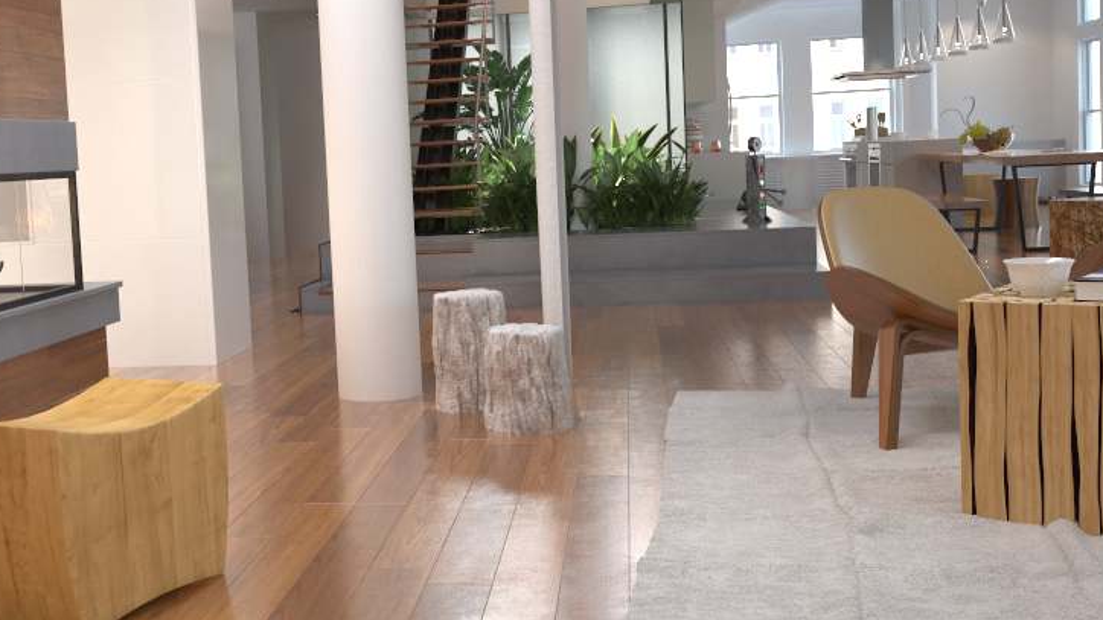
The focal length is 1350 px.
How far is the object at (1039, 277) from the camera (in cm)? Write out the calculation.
Edges: (1004, 263), (1073, 263)
Real span: about 16.5 cm
Span in pixels = 1073 - 1004 = 69 px
Distance = focal length * real span / span in pixels = 1350 * 16.5 / 69 = 322.8 cm
